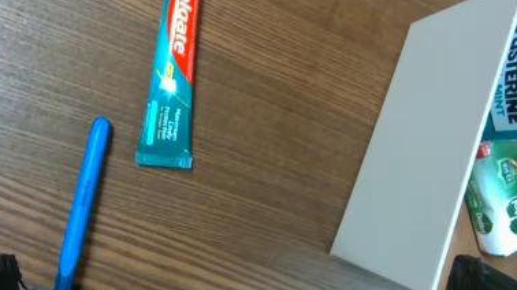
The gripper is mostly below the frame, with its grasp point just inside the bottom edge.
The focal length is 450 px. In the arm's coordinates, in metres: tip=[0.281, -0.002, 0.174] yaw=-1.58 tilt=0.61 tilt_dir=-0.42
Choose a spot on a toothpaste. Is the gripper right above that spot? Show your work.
Toothpaste: at (167, 134)
Going straight down, the gripper lands at: (150, 203)
Offset right in the image ≈ 0.008 m
Offset up in the image ≈ 0.042 m
Image right, in the arm's axes = (cos(yaw), sin(yaw)) = (cos(-1.58), sin(-1.58)) = (-0.009, -1.000)
Image up, in the arm's axes = (-sin(yaw), cos(yaw)) = (1.000, -0.009)
Move = offset right × image right + offset up × image up = 0.008 × (-0.009, -1.000) + 0.042 × (1.000, -0.009) = (0.042, -0.008) m
New position = tip + move = (0.281, -0.002) + (0.042, -0.008) = (0.323, -0.010) m
Distance to move = √(0.042² + (-0.008)²) = 0.043 m
Lined up (within 0.02 m)? 0.043 ≥ 0.02, so no
